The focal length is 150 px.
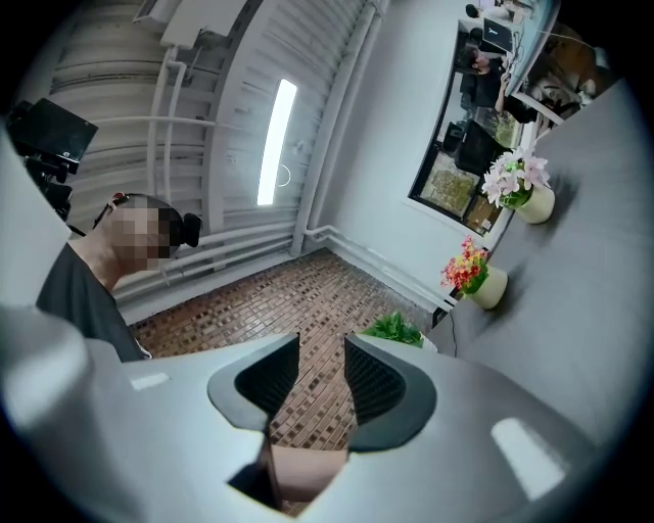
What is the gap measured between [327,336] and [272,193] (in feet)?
5.054

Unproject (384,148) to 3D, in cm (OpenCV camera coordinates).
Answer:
(86.2, -158.3, 188.5)

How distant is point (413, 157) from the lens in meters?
1.727

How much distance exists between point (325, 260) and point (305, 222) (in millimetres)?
765

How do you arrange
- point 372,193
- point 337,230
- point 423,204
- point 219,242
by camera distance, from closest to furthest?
point 219,242 < point 423,204 < point 372,193 < point 337,230

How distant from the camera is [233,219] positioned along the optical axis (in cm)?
183.0

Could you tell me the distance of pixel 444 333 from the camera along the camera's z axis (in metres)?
0.504

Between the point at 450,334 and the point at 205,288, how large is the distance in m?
2.017

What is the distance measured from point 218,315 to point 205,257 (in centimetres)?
58.3

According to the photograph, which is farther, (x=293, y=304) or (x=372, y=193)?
(x=372, y=193)

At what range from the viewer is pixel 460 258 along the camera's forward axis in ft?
1.173

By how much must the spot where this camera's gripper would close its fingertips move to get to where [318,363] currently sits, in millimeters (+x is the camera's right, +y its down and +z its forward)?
(-53, 855, 1067)

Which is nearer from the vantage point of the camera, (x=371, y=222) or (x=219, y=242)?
(x=219, y=242)

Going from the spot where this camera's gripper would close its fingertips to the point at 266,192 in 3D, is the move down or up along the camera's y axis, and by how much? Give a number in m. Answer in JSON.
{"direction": "up", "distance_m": 0.693}

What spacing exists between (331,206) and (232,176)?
1.580 m

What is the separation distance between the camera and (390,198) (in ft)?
6.634

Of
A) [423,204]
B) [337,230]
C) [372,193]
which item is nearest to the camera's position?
[423,204]

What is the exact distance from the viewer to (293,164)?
7.002ft

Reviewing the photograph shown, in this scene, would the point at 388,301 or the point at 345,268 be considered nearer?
the point at 388,301

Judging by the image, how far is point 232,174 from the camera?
150.1cm

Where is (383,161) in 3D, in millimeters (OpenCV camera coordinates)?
(845, -1387, 1947)

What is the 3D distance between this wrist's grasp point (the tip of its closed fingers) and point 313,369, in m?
1.338

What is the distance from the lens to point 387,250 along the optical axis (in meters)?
2.206

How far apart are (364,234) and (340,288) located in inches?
36.18

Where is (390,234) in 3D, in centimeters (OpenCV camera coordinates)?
(95.2, -33.8, 213.0)

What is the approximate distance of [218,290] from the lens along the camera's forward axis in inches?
57.76

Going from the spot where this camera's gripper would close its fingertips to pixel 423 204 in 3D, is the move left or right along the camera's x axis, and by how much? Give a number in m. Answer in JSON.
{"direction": "right", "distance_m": 1.328}
